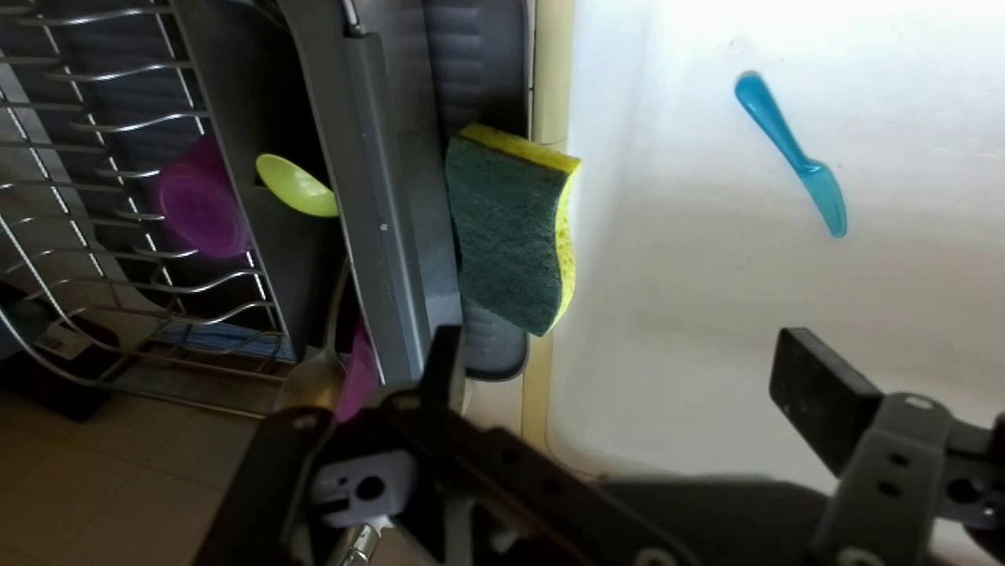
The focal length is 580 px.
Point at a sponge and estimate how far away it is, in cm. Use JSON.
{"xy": [510, 229], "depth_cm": 31.9}
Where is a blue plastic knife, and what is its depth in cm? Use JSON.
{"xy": [797, 158], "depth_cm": 49.1}
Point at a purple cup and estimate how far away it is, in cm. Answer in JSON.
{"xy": [200, 200], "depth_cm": 28.6}
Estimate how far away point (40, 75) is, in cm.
38.4
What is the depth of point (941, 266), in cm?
51.1
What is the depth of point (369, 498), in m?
0.115
